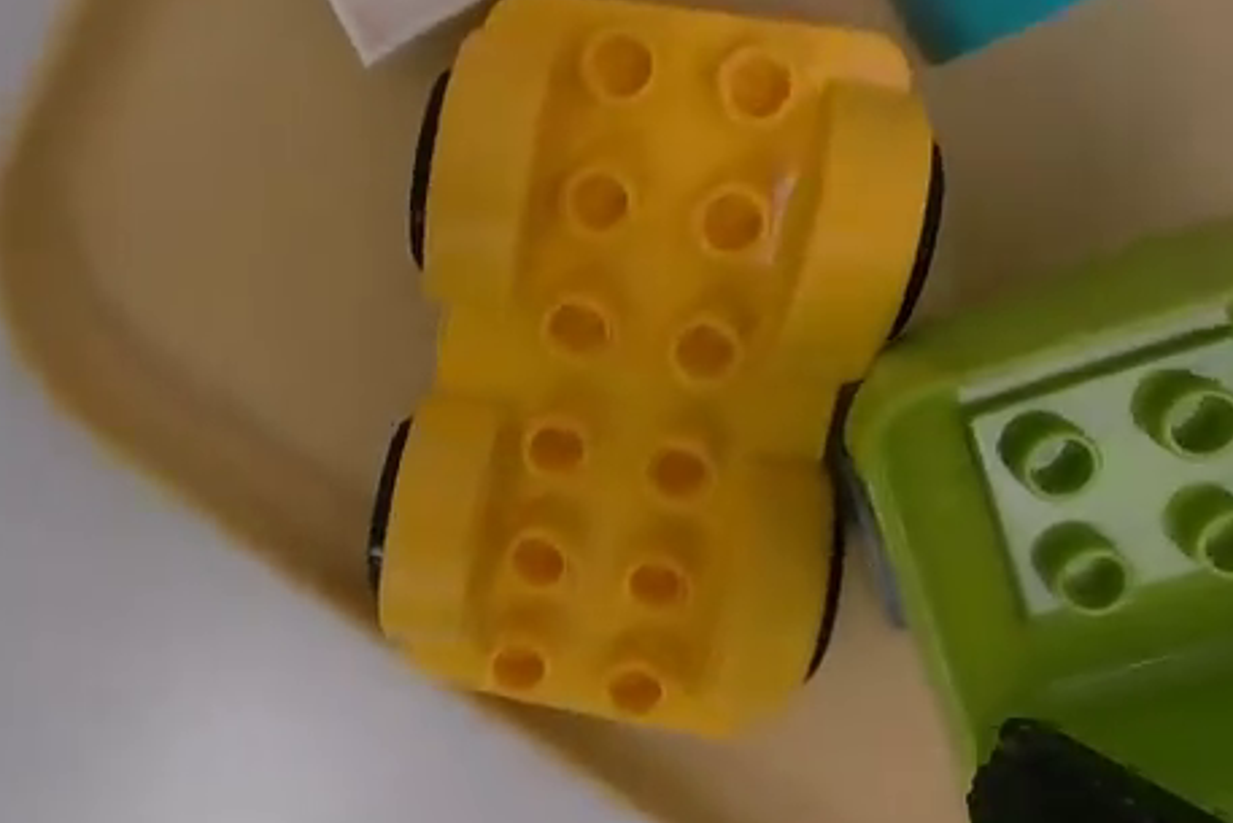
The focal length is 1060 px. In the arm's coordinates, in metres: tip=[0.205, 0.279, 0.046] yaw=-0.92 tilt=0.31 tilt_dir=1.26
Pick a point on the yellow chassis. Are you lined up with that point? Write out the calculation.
Yellow chassis: pixel (640, 371)
Going straight down, the gripper lands at: (530, 577)
Error right in the image ≈ 0.014 m
Error up in the image ≈ 0.028 m
Image right, in the arm's axes = (cos(yaw), sin(yaw)) = (cos(-0.92), sin(-0.92)) = (0.606, -0.796)
Image up, in the arm's axes = (-sin(yaw), cos(yaw)) = (0.796, 0.606)
Move = error right × image right + error up × image up = 0.014 × (0.606, -0.796) + 0.028 × (0.796, 0.606) = (0.031, 0.006) m
Goal = tip + move = (0.205, 0.279) + (0.031, 0.006) = (0.236, 0.285) m
Distance to move = √(0.031² + 0.006²) = 0.032 m
Lined up (within 0.02 m)? 0.032 ≥ 0.02, so no
